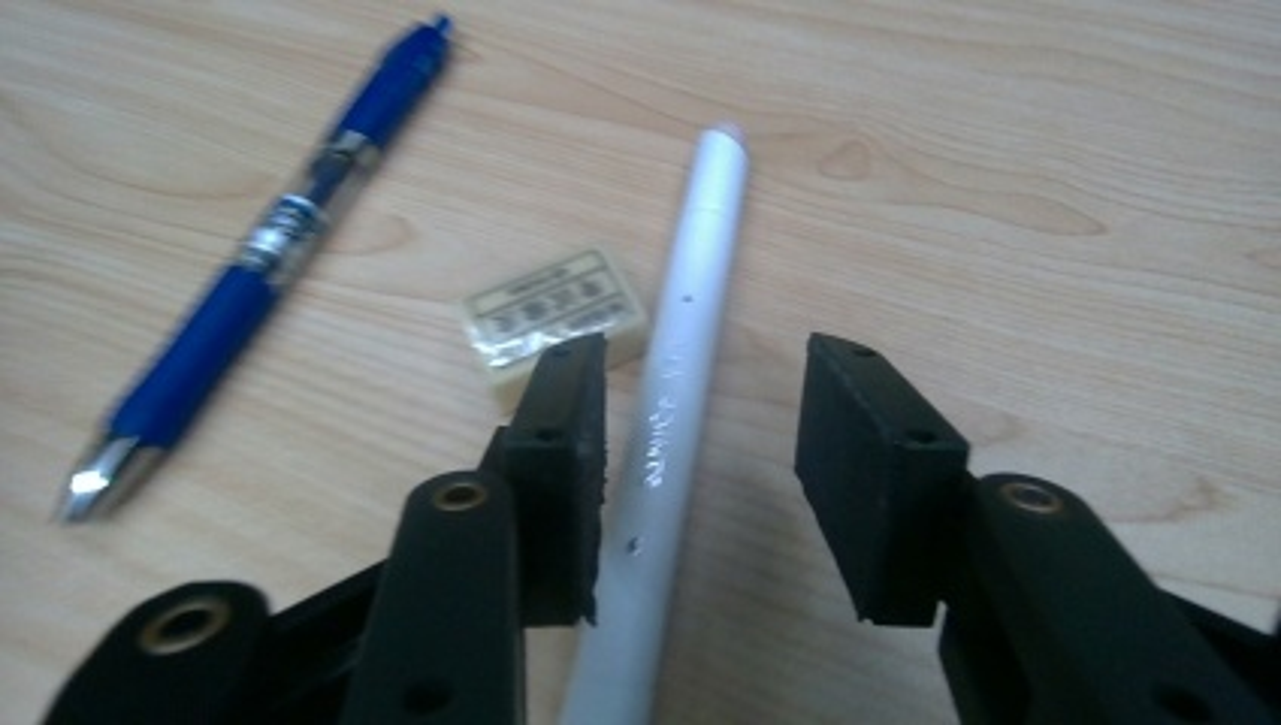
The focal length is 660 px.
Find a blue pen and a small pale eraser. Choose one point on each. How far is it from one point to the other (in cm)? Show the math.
Blue pen: at (288, 243), depth ≈ 14.0 cm
Small pale eraser: at (551, 309), depth ≈ 12.5 cm
Difference across the image ≈ 6.0 cm
Depth difference = 14.0 − 12.5 = 1.5 cm
Straight-line distance = √(difference across the image² + depth difference²) = √(6.0² + 1.5²) = 6.2 cm
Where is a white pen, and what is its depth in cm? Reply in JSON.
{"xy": [687, 333], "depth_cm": 12.4}
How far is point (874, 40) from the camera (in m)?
0.18
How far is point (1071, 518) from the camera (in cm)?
6.5
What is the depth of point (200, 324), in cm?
12.8
